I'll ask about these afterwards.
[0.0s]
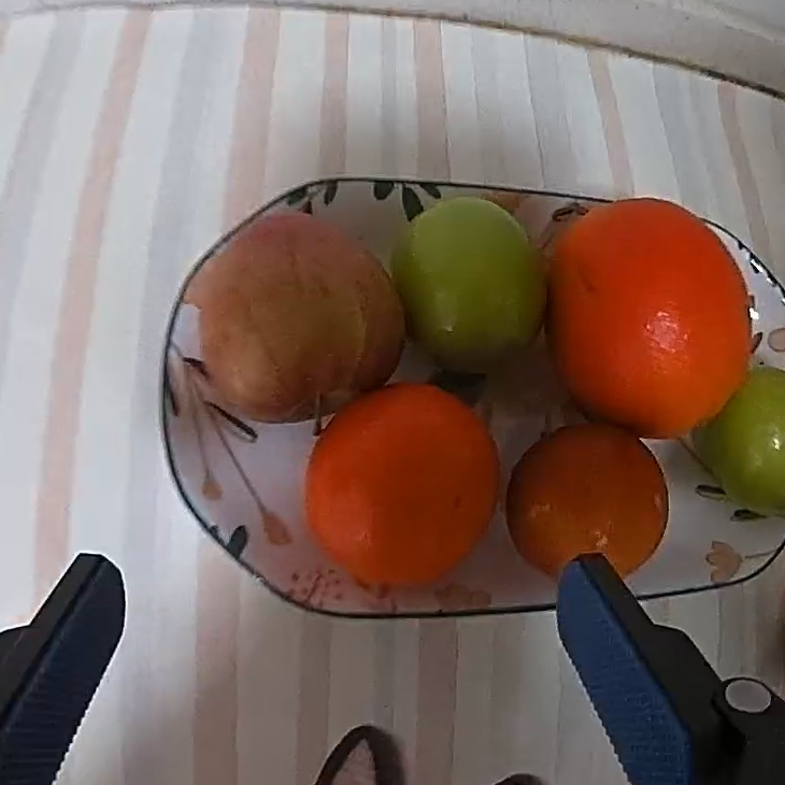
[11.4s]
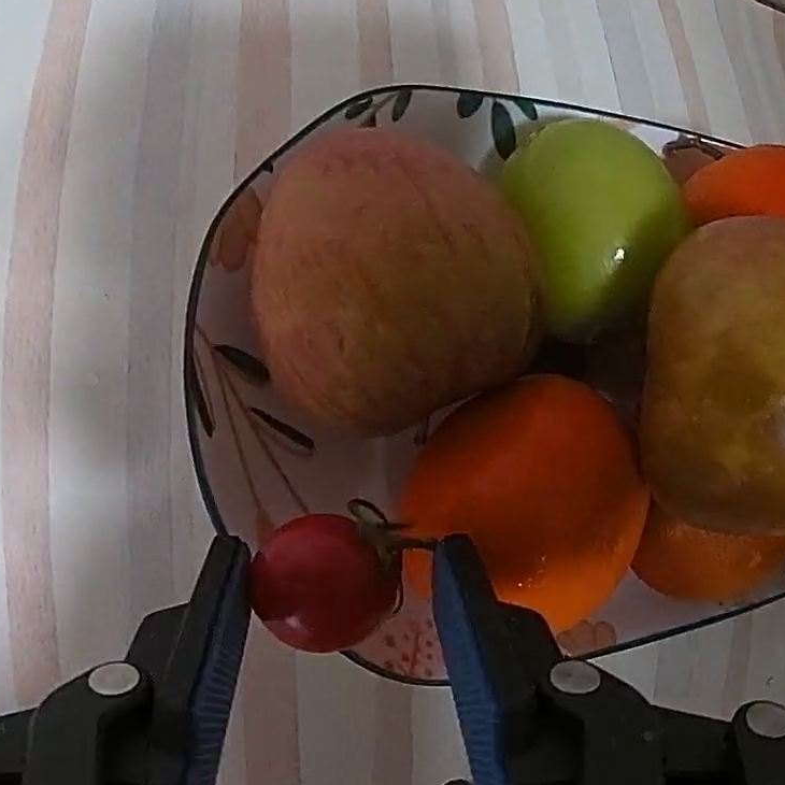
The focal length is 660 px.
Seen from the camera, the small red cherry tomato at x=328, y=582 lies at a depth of 4.3 in.
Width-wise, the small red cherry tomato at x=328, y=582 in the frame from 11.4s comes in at 1.0 in.
